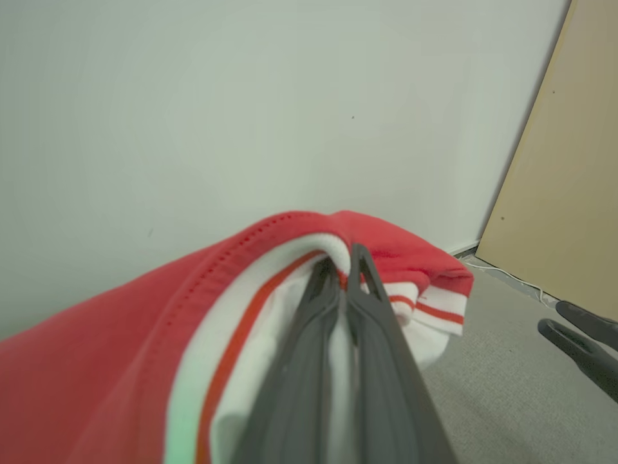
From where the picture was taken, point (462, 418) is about 26.9 cm away.
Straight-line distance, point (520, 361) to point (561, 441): 9.8 cm.
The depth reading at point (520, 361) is 35.2 cm.
